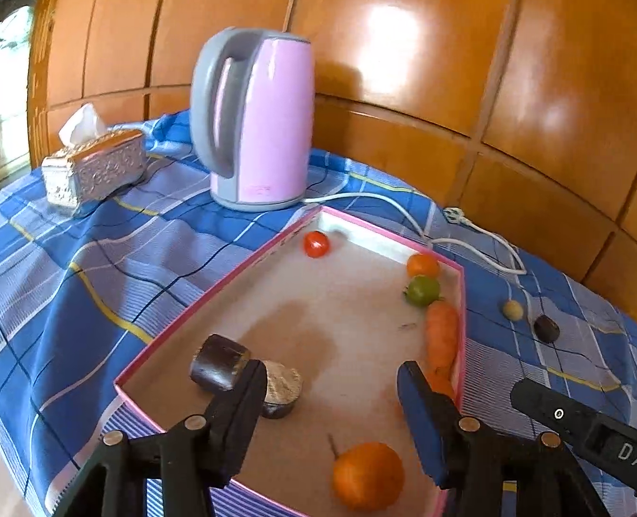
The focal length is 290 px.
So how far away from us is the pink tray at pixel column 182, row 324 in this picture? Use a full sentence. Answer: In camera coordinates, the pink tray at pixel column 182, row 324 has a depth of 0.174 metres.
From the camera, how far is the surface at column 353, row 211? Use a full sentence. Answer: The z-distance from the camera to the surface at column 353, row 211 is 0.410 metres.
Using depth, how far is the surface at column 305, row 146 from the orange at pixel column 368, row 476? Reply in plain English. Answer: Straight-line distance, the surface at column 305, row 146 to the orange at pixel column 368, row 476: 0.376 metres.
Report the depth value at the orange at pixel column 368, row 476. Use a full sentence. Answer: The orange at pixel column 368, row 476 sits 0.110 metres from the camera.
